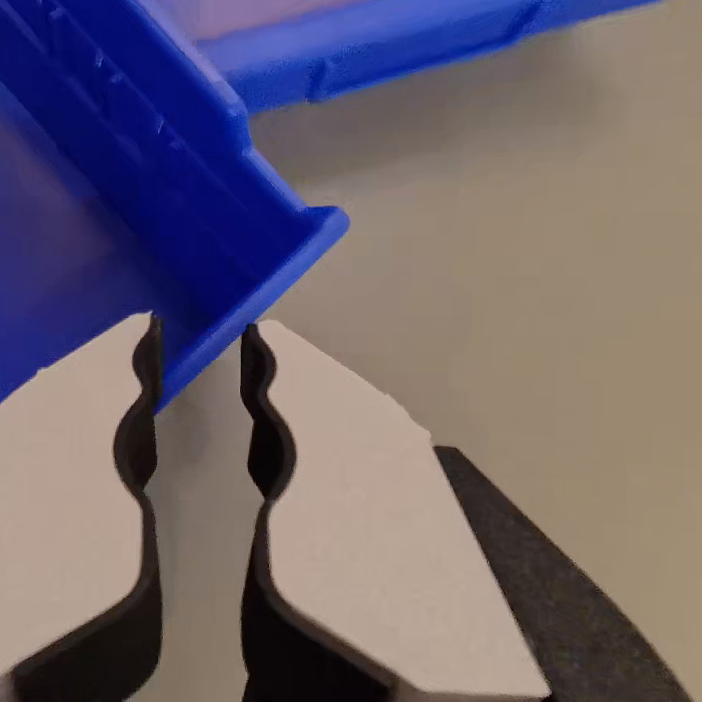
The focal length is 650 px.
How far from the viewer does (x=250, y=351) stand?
11.7cm

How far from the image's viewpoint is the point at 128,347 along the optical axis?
0.11m

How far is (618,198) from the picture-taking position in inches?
11.45

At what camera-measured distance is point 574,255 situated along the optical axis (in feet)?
0.92

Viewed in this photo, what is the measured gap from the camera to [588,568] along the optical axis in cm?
25.7

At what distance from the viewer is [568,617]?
2.99 inches

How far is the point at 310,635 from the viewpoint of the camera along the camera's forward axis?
0.07 m
